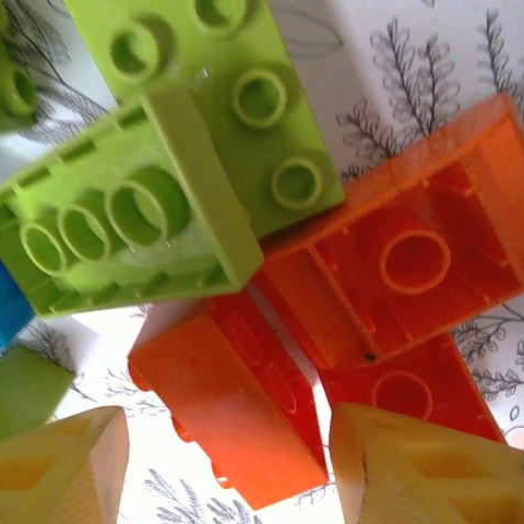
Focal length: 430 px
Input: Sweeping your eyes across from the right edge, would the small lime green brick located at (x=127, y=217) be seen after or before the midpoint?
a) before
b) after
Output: b
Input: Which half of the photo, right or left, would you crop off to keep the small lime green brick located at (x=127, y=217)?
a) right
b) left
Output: a
